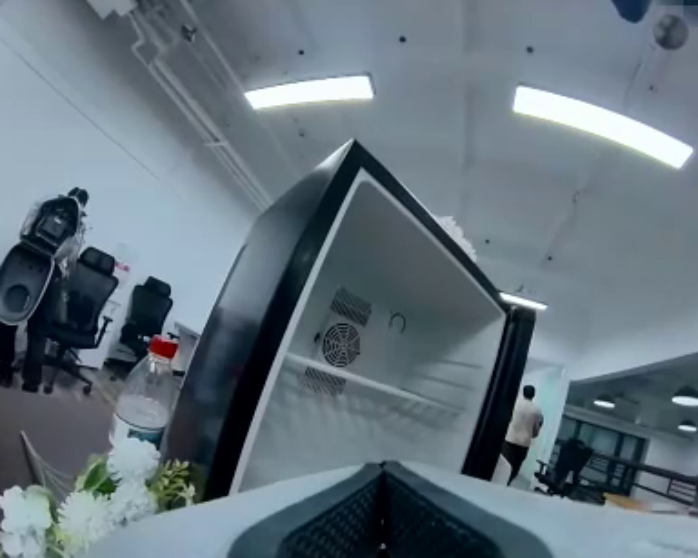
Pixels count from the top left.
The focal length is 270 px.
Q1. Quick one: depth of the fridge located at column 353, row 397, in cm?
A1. 51.1 cm

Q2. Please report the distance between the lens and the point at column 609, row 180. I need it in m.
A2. 2.229 m

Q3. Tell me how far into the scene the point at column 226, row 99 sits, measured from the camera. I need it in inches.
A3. 119.7 in

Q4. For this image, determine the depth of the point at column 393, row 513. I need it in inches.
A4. 3.2 in

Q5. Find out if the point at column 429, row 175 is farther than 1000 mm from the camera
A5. yes

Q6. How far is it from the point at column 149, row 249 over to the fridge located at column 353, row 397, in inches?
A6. 134.2 in

